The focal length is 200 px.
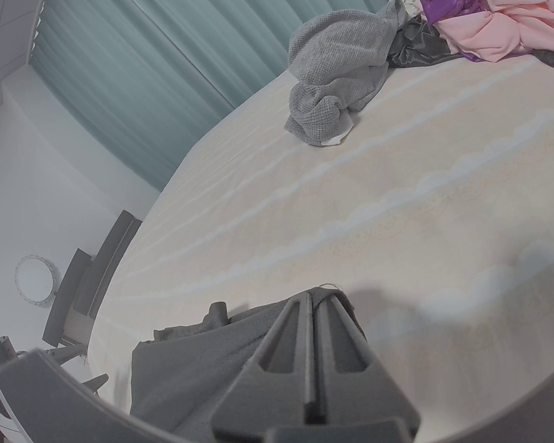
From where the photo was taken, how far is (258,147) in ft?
1.21

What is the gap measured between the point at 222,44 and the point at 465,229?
1.60 metres

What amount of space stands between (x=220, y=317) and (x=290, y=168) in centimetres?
17.8

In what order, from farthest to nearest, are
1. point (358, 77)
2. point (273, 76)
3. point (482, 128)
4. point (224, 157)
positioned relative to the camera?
1. point (273, 76)
2. point (224, 157)
3. point (358, 77)
4. point (482, 128)

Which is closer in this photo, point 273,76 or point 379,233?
point 379,233

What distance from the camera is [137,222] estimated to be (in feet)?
7.11

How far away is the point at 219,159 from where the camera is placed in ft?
1.75

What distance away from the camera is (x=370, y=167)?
0.511 ft

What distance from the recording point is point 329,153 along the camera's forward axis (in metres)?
0.21

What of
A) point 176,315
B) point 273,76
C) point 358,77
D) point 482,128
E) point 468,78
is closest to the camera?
point 482,128

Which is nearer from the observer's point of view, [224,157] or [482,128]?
[482,128]

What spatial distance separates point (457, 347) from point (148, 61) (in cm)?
201.4

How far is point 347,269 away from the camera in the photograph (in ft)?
0.41

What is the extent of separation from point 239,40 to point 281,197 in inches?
55.82

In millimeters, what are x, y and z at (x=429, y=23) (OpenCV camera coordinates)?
(196, -261, 136)

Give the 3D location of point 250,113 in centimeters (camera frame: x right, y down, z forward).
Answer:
(-10.8, -38.8, 66.5)

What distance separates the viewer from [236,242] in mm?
237

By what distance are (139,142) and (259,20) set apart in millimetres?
1672

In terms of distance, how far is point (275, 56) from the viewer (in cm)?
106.6

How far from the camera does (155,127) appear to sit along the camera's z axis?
164.9 centimetres

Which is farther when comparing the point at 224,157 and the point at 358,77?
the point at 224,157

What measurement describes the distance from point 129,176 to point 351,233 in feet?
9.20

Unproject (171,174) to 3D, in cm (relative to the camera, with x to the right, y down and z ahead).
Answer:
(-122.2, -50.2, 215.0)
